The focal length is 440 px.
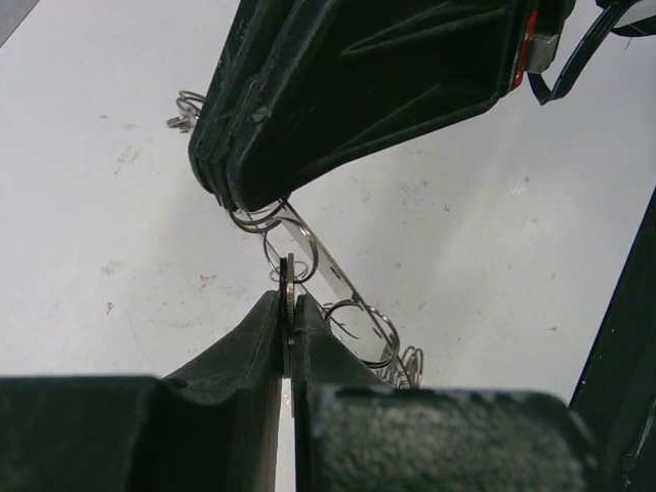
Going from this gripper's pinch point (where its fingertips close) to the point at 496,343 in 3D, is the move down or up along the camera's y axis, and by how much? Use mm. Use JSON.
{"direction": "down", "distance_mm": 73}

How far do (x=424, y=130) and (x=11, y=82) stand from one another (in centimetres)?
54.2

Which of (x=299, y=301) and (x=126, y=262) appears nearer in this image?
(x=299, y=301)

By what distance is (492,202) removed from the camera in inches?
17.95

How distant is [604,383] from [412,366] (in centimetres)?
17.6

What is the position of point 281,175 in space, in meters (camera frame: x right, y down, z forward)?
(-0.010, -0.015, 0.095)

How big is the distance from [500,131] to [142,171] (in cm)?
37.7

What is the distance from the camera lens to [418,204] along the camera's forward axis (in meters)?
0.452

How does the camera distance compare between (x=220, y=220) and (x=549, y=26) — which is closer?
(x=549, y=26)

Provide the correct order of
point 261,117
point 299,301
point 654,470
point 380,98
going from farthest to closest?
point 654,470, point 299,301, point 380,98, point 261,117

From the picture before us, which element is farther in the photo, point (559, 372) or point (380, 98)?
point (559, 372)

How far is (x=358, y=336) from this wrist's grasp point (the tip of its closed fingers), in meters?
0.281

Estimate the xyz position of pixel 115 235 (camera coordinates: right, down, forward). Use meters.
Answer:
(-0.214, -0.011, 0.434)

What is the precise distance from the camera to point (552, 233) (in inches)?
17.71

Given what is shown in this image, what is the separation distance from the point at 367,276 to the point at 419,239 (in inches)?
2.53

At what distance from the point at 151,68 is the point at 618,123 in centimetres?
50.9

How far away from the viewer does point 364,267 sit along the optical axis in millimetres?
435

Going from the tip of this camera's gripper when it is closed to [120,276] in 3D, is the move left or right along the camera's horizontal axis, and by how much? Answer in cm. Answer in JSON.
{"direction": "left", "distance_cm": 19.1}

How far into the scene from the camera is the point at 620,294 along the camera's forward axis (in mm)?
436

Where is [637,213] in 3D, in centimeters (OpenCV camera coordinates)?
(31.1, -3.2, 45.8)

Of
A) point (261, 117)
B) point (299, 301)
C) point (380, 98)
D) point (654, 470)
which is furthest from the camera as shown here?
point (654, 470)

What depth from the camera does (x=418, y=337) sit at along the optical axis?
42.0 cm

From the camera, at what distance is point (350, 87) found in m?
0.098

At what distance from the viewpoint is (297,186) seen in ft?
0.327

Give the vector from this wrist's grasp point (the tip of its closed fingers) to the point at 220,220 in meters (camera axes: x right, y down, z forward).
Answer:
(-0.095, -0.044, 0.293)

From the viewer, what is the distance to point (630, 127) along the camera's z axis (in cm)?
48.3

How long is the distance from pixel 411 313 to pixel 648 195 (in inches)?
10.83
